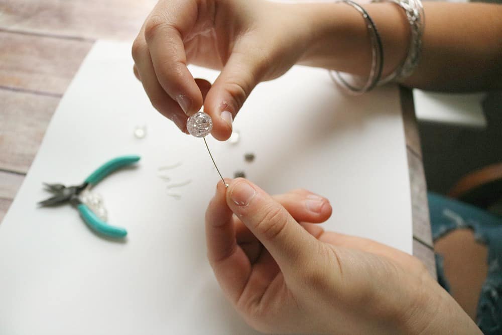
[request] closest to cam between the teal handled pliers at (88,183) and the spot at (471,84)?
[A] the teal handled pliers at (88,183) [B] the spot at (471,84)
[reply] A
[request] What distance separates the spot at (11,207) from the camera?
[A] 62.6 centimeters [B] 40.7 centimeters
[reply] B
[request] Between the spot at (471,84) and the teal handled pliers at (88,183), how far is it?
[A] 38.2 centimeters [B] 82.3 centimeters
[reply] A
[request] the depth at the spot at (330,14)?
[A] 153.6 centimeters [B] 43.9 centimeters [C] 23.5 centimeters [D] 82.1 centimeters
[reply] B
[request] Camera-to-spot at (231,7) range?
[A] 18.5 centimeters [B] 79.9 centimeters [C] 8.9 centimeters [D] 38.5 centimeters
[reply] D
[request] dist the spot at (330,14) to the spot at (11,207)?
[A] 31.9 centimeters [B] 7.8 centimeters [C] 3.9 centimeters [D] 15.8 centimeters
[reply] A
